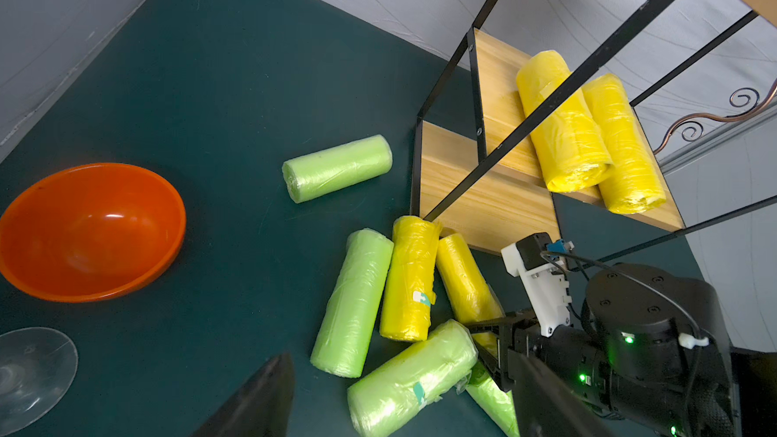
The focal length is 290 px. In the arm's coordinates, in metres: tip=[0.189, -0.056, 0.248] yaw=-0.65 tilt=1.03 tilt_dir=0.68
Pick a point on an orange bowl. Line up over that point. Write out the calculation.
Orange bowl: at (91, 232)
Where the gripper would land: (314, 382)
Gap right in the picture ≈ -0.210 m
Gap up in the picture ≈ 0.107 m
Picture right, in the arm's axes = (cos(yaw), sin(yaw)) = (cos(-0.65), sin(-0.65)) = (0.796, -0.605)
Picture up, in the arm's axes = (-sin(yaw), cos(yaw)) = (0.605, 0.796)
Move = gap right × picture right + gap up × picture up = -0.210 × (0.796, -0.605) + 0.107 × (0.605, 0.796) = (-0.102, 0.212) m
Goal = tip + move = (0.189, -0.056) + (-0.102, 0.212) = (0.087, 0.156) m
Length of the move = √((-0.102)² + 0.212²) = 0.235 m
Lined up already (within 0.02 m)? 0.235 ≥ 0.02, so no
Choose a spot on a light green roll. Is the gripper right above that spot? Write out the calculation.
Light green roll: at (320, 172)
Where the gripper would land: (314, 382)
Gap right in the picture ≈ -0.028 m (measured in the arm's xy plane; from this camera angle, the point appears right of the landing spot)
Gap up in the picture ≈ 0.205 m
Picture right, in the arm's axes = (cos(yaw), sin(yaw)) = (cos(-0.65), sin(-0.65)) = (0.796, -0.605)
Picture up, in the arm's axes = (-sin(yaw), cos(yaw)) = (0.605, 0.796)
Move = gap right × picture right + gap up × picture up = -0.028 × (0.796, -0.605) + 0.205 × (0.605, 0.796) = (0.102, 0.180) m
Goal = tip + move = (0.189, -0.056) + (0.102, 0.180) = (0.291, 0.124) m
Length of the move = √(0.102² + 0.180²) = 0.207 m
Lined up (within 0.02 m)? 0.207 ≥ 0.02, so no
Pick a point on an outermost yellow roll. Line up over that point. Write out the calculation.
Outermost yellow roll: at (632, 190)
Where the gripper would land: (314, 382)
Gap right in the picture ≈ 0.235 m
Gap up in the picture ≈ 0.141 m
Picture right, in the arm's axes = (cos(yaw), sin(yaw)) = (cos(-0.65), sin(-0.65)) = (0.796, -0.605)
Picture up, in the arm's axes = (-sin(yaw), cos(yaw)) = (0.605, 0.796)
Move = gap right × picture right + gap up × picture up = 0.235 × (0.796, -0.605) + 0.141 × (0.605, 0.796) = (0.272, -0.030) m
Goal = tip + move = (0.189, -0.056) + (0.272, -0.030) = (0.461, -0.086) m
Length of the move = √(0.272² + (-0.030)²) = 0.274 m
Lined up already (within 0.02 m)? 0.274 ≥ 0.02, so no
